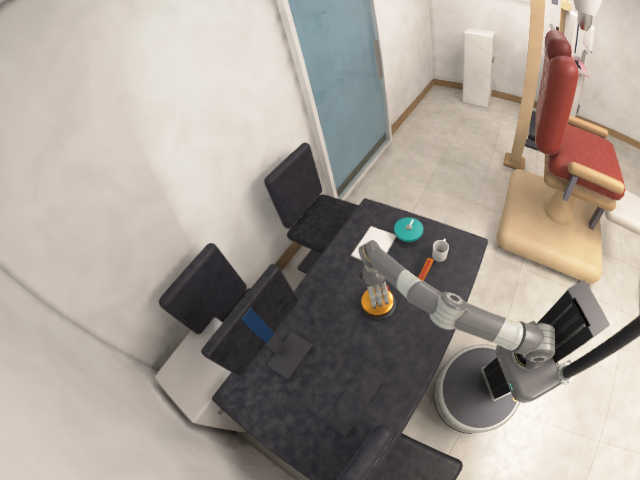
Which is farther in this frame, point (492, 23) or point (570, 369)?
point (492, 23)

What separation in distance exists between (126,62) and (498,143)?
4.060m

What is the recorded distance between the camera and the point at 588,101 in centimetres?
294.5

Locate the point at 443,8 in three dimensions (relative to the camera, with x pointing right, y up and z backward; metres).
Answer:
(2.028, 3.801, -3.442)

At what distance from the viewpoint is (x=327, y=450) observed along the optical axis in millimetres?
1074

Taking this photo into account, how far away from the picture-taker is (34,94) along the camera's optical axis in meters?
0.722

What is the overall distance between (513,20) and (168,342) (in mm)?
5917

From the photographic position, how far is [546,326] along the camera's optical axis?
2.495 ft

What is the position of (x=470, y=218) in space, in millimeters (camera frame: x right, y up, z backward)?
(1495, 214, -2640)

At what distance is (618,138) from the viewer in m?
2.878

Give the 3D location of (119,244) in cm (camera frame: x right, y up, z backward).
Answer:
(-112.2, -2.5, -137.2)

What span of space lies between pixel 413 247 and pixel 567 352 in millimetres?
1059

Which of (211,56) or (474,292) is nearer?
(211,56)

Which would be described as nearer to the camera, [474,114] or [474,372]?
[474,372]

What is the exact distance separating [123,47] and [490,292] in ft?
9.778

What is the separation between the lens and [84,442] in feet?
1.726

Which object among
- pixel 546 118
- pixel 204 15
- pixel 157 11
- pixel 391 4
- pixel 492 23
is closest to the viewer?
pixel 157 11

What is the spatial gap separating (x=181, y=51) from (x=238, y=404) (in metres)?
1.904

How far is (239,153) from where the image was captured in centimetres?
189.1

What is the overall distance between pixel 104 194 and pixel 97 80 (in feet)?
1.917

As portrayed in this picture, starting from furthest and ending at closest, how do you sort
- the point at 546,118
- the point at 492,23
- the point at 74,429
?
1. the point at 492,23
2. the point at 546,118
3. the point at 74,429

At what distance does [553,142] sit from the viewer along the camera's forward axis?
4.967 ft

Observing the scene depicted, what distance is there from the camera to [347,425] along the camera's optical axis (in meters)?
1.126
